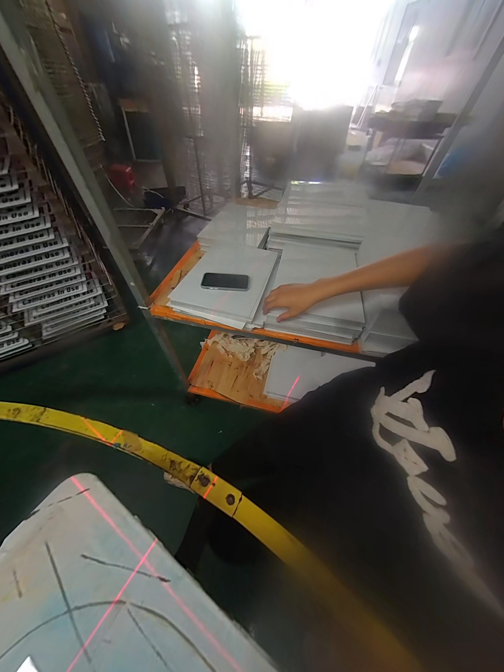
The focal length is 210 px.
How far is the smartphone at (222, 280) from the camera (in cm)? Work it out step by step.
Edge pixels: (201, 280), (249, 283)
Physical size across the view ~ 15.1 cm
Size in the image = sqrt((249 - 201)**2 + (283 - 280)**2) = 48 px
Depth = focal length * physical size / size in the image = 210 * 15.1 / 48 = 66.1 cm
